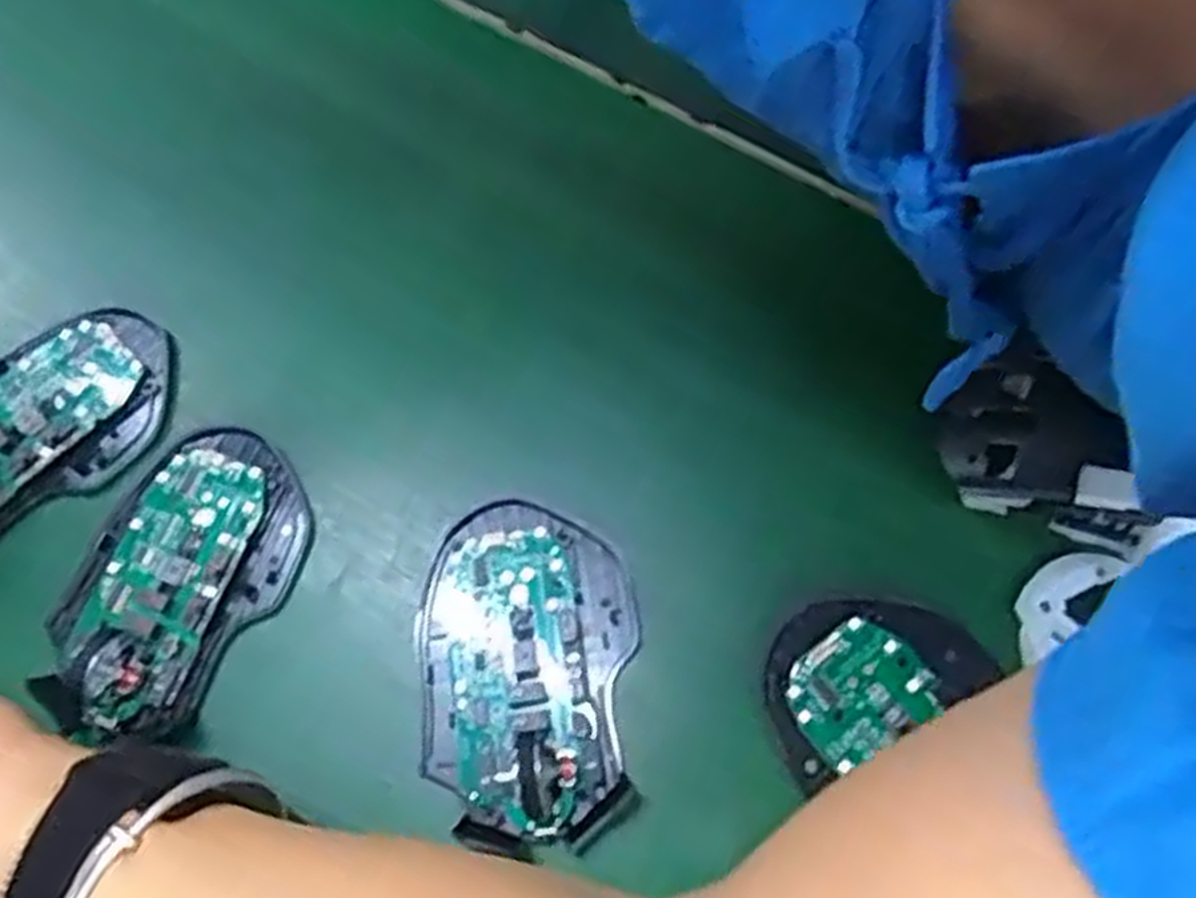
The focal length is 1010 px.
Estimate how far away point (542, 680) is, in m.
0.32
